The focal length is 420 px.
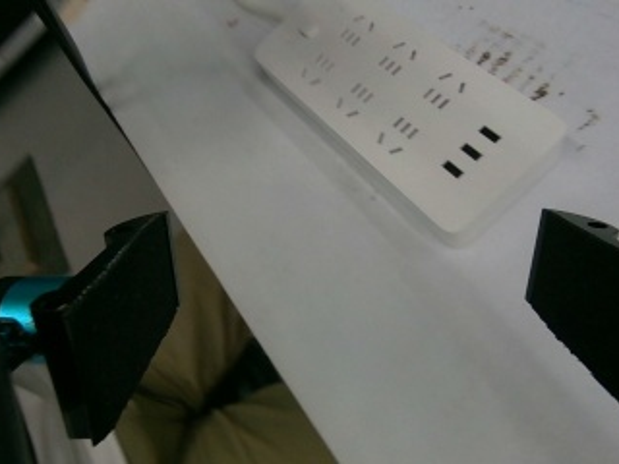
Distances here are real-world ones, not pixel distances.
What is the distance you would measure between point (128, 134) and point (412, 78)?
0.274m

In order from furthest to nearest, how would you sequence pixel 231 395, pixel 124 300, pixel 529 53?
pixel 231 395 → pixel 529 53 → pixel 124 300

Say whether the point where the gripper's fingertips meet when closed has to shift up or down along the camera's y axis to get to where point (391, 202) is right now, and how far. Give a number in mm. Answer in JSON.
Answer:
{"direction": "up", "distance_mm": 26}

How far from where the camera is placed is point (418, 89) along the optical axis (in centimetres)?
25.9

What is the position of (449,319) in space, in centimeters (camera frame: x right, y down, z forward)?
(7.9, 5.0, 23.7)

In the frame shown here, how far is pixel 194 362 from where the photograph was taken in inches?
18.60

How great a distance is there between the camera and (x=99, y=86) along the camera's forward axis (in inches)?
17.51

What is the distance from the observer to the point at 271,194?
0.313 meters

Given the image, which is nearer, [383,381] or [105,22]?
[383,381]

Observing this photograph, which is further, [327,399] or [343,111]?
[343,111]

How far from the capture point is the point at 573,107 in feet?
0.810

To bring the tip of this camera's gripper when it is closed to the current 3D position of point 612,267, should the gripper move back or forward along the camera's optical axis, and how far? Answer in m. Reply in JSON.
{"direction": "back", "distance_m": 0.034}

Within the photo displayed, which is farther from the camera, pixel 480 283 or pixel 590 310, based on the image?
pixel 480 283

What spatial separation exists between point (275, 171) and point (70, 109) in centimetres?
176.0

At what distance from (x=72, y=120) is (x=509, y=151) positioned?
1.854 m

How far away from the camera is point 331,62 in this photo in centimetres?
29.2

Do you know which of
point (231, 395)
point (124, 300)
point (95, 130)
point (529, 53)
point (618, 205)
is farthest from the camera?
point (95, 130)

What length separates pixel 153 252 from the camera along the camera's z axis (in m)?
0.093

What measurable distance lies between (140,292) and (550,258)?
0.091 meters

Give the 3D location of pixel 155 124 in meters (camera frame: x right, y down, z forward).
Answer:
(-0.142, -0.099, 0.388)

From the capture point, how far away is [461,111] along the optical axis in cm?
24.3

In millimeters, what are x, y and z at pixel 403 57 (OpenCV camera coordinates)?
(61, -113, 270)

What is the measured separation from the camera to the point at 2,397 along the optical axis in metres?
0.051

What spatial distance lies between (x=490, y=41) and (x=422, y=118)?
3.41 inches

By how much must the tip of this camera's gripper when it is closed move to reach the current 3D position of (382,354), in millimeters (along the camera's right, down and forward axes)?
(33, 65, 133)

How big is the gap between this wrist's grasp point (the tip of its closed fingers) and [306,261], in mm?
173

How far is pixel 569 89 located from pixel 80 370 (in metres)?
0.288
